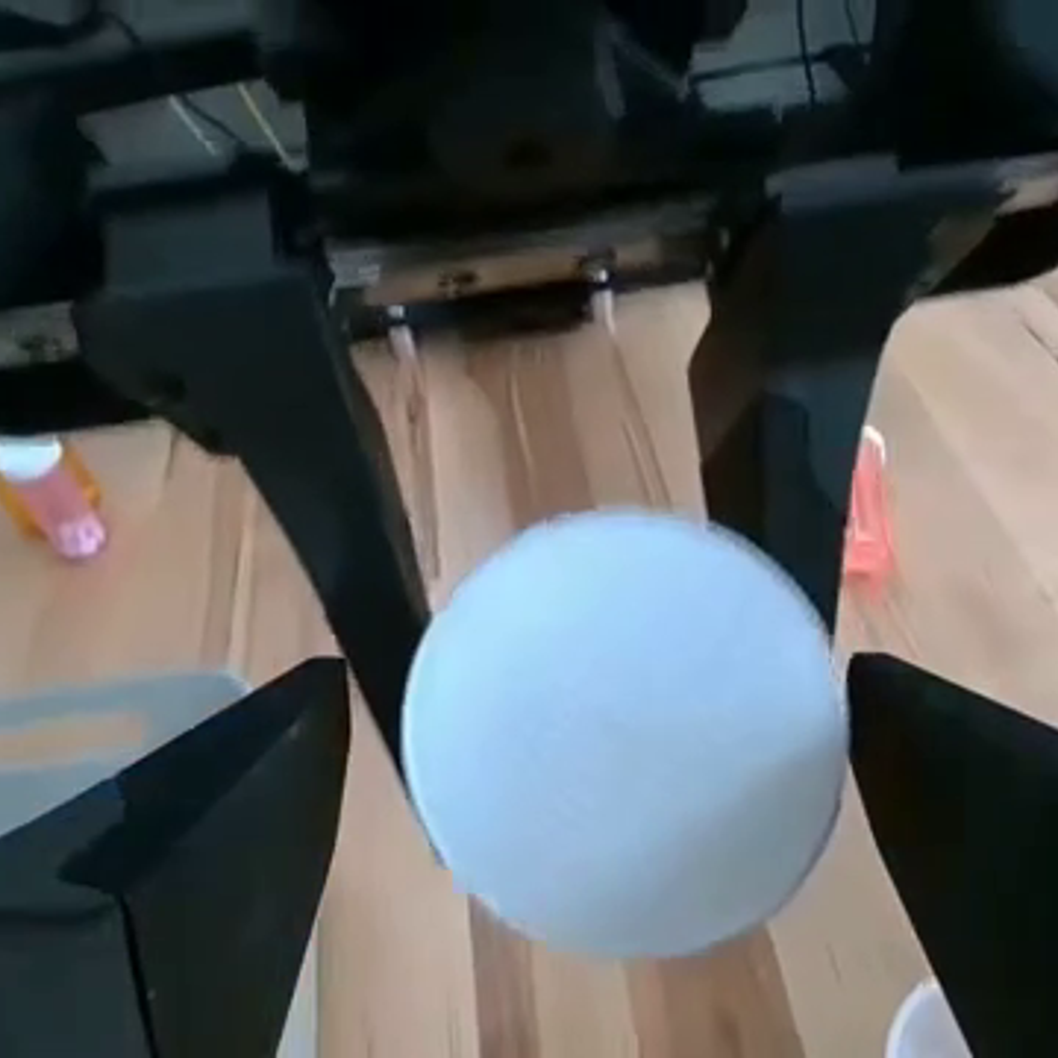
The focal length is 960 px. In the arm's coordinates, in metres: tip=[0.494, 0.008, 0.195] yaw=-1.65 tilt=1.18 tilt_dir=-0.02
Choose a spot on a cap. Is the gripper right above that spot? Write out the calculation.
Cap: at (624, 736)
Spot straight below the gripper: (614, 687)
Gap right in the picture ≈ 0.001 m
Gap up in the picture ≈ -0.011 m
Picture right, in the arm's axes = (cos(yaw), sin(yaw)) = (cos(-1.65), sin(-1.65)) = (-0.079, -0.997)
Picture up, in the arm's axes = (-sin(yaw), cos(yaw)) = (0.997, -0.079)
Move = gap right × picture right + gap up × picture up = 0.001 × (-0.079, -0.997) + (-0.011) × (0.997, -0.079) = (-0.011, 0.000) m
New position = tip + move = (0.494, 0.008) + (-0.011, 0.000) = (0.483, 0.008) m
Distance to move = √((-0.011)² + 0.000²) = 0.011 m
Lined up (within 0.02 m)? 0.011 < 0.02, so yes
